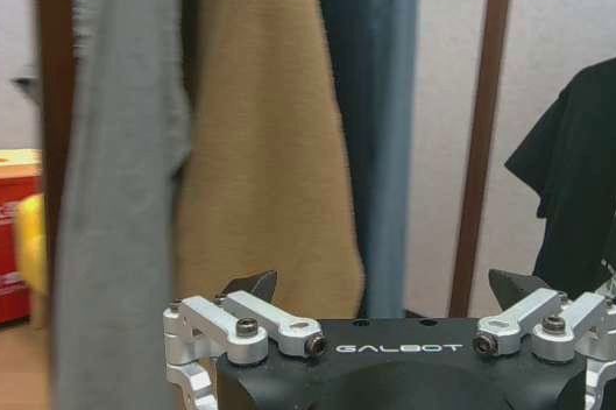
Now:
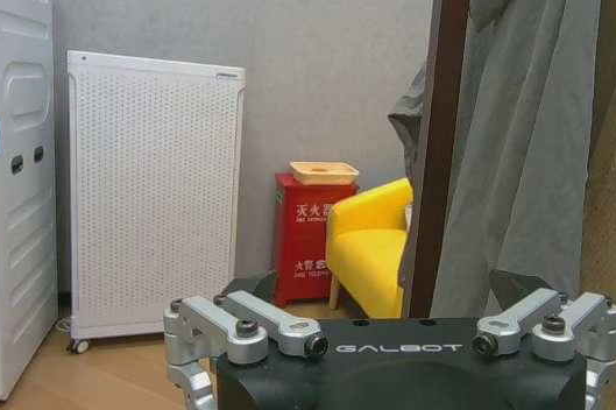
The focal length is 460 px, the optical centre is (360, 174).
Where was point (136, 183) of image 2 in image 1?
out of view
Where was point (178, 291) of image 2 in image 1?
hidden
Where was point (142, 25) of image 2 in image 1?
out of view
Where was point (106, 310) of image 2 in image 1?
out of view
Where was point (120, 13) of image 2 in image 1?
out of view
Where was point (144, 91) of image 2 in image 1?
out of view
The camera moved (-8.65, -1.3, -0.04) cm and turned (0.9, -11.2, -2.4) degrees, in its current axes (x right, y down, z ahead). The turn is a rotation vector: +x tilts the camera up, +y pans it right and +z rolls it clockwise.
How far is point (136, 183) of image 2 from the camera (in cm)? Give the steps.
In image 1: out of view, so can't triangulate
Depth ~ 142.6 cm
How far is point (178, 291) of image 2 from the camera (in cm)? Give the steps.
In image 1: hidden, so can't triangulate
Depth ~ 154.7 cm
